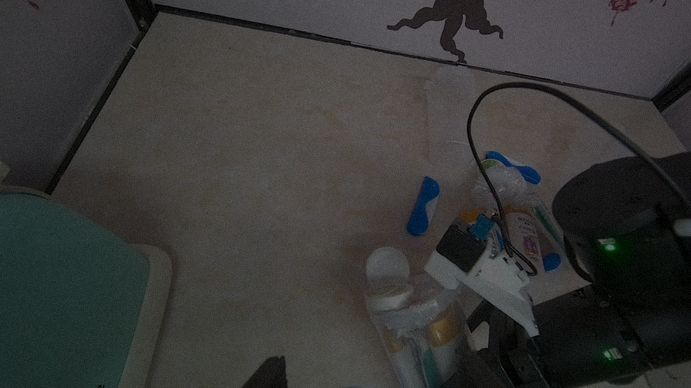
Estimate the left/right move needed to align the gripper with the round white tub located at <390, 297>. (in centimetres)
1.8 centimeters right
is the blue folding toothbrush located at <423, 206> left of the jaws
nope
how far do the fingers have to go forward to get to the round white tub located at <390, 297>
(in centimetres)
11.8 centimeters
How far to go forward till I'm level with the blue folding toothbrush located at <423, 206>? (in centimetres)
30.6 centimeters
